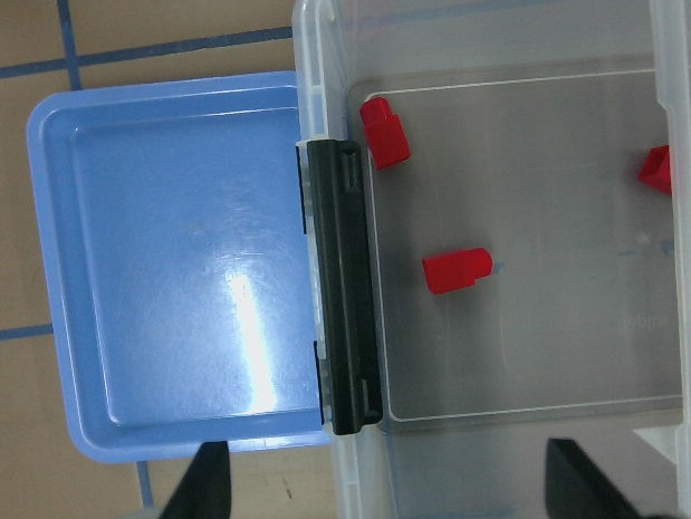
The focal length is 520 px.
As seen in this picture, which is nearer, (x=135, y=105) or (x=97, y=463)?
(x=135, y=105)

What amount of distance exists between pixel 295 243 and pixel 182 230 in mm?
106

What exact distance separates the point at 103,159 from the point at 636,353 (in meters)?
0.53

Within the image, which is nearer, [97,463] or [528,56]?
[528,56]

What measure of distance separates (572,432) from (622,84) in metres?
0.33

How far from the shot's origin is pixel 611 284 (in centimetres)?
47.9

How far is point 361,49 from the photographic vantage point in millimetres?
465

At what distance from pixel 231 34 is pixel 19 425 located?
426 mm

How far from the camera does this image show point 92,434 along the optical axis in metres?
0.48

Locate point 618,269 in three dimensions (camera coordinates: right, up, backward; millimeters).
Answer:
(255, -9, -478)

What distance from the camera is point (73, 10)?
1.553 feet

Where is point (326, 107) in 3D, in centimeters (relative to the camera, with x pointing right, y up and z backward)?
(-1.1, 9.0, -30.7)

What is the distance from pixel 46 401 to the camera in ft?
1.65

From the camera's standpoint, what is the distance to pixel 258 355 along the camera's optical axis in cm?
49.2

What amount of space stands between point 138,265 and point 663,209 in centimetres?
49.0

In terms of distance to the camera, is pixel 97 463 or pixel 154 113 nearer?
pixel 154 113

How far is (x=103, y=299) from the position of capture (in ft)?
1.61

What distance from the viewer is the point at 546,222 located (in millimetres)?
475

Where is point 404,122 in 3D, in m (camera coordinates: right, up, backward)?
(0.054, 0.125, -0.469)

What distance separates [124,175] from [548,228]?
15.57 inches

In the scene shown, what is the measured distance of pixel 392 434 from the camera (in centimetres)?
49.5
